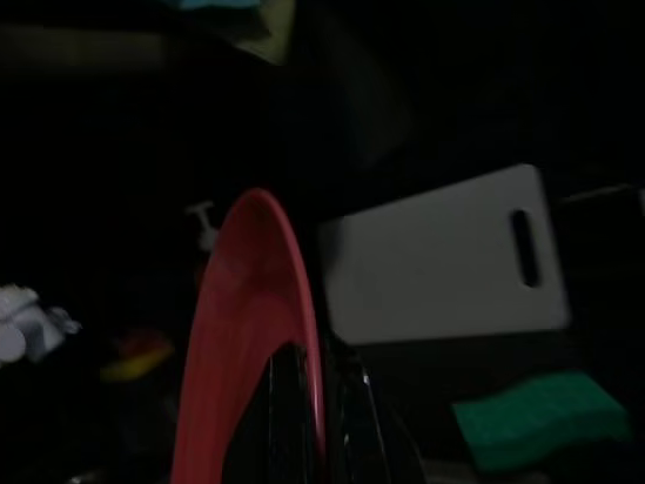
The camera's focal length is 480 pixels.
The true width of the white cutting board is 0.183 m.
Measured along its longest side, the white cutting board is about 0.307 m.
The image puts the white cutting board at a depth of 0.626 m.
